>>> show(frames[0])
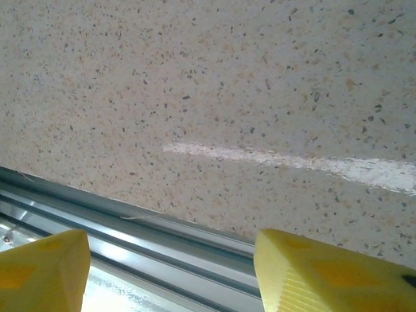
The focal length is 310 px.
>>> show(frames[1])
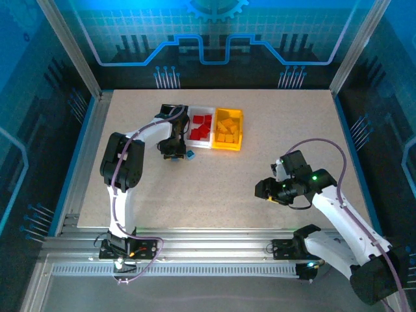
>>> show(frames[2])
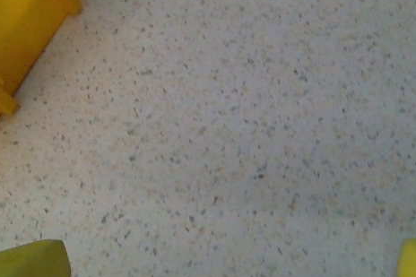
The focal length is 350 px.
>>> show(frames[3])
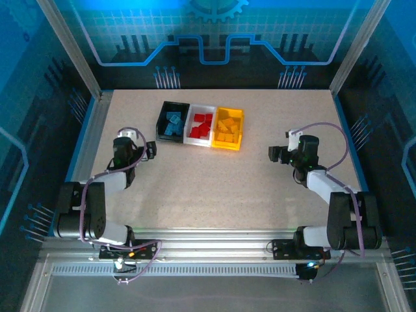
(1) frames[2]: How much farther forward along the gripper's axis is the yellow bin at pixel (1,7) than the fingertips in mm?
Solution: Estimated 147 mm.
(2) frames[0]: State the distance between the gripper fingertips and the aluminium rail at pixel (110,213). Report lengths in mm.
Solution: My estimate: 214 mm.
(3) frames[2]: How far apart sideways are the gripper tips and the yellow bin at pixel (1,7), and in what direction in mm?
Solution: Roughly 135 mm left.
